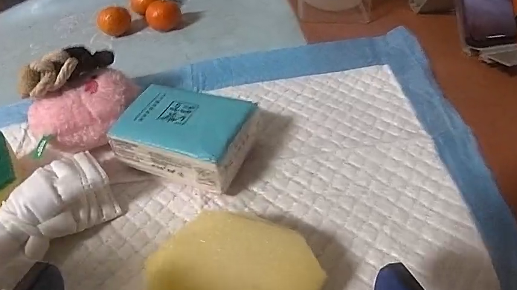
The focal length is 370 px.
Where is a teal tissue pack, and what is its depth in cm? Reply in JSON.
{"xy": [181, 135], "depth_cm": 19.0}
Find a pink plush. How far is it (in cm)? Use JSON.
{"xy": [81, 111], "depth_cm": 20.7}
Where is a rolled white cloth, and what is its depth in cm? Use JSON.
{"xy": [54, 208], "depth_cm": 17.2}
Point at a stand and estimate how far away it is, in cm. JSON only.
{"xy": [500, 56], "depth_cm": 23.4}
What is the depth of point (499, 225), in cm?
15.2
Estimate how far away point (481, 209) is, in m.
0.161
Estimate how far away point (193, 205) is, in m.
0.194
